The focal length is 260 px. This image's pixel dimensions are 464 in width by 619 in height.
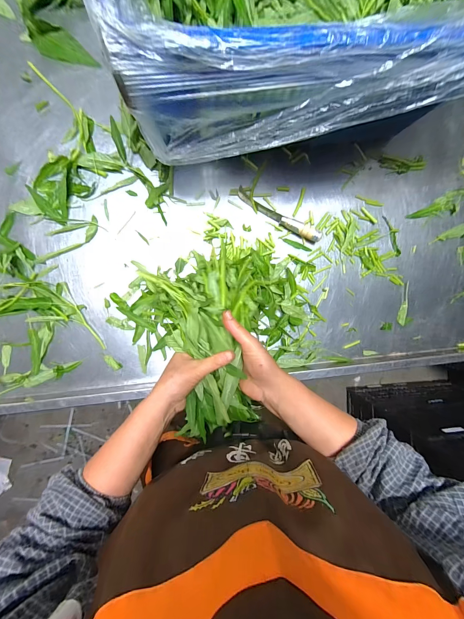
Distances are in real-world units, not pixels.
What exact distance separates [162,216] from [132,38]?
0.293 m

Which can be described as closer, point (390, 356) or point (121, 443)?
point (121, 443)

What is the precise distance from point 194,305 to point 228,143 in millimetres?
256

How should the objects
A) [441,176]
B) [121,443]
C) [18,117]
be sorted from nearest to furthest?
1. [121,443]
2. [18,117]
3. [441,176]

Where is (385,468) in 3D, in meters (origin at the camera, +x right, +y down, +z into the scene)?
(0.178, 0.185, 0.298)

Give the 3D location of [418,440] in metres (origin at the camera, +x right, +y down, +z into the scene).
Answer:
(0.683, 0.479, 0.938)

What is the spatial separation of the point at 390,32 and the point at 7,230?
0.692 meters

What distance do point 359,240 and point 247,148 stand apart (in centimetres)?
34.7

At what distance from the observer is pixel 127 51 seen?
10.81 inches

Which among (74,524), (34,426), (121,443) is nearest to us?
(74,524)

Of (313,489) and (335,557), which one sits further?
(313,489)

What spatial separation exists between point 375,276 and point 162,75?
551 millimetres

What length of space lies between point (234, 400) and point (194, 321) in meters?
0.133

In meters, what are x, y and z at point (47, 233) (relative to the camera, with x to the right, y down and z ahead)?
(-0.380, -0.156, 0.525)

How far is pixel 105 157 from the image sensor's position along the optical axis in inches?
20.29

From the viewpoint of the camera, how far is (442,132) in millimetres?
607

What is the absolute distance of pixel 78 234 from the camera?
21.12 inches

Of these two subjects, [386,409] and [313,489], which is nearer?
[313,489]

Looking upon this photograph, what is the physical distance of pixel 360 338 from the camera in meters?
0.606

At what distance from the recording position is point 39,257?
20.90 inches

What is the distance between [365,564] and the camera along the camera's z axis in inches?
6.96

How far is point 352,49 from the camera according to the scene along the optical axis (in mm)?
291

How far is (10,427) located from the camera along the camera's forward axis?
128.6cm
